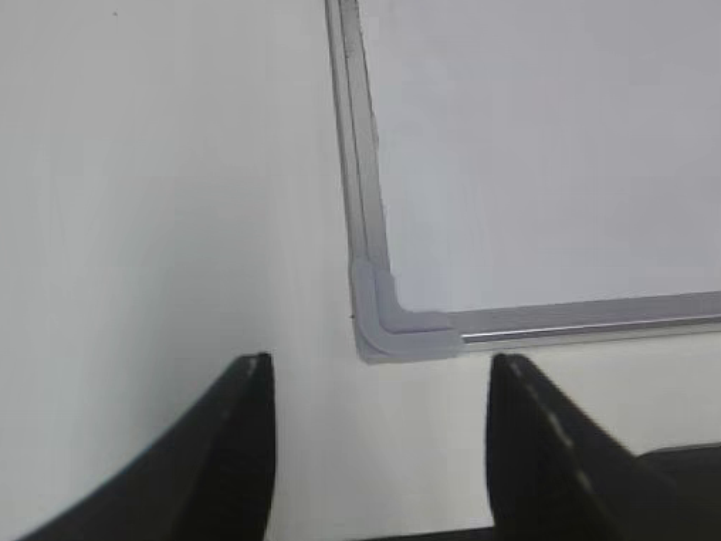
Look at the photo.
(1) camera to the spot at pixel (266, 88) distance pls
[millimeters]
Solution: 406 millimeters
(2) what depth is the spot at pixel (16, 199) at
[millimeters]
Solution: 375 millimeters
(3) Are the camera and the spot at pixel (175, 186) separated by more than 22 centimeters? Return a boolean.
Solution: true
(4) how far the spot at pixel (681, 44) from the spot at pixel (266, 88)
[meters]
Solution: 0.253 meters
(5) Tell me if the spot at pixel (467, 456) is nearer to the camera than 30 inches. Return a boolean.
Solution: true
